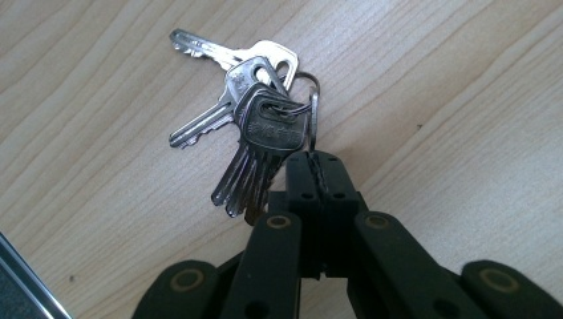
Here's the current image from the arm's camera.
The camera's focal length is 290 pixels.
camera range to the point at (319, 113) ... 11.5cm
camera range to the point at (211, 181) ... 12.0cm
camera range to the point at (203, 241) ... 12.1cm
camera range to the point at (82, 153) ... 12.3cm
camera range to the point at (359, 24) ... 11.2cm
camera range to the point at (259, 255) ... 6.1cm
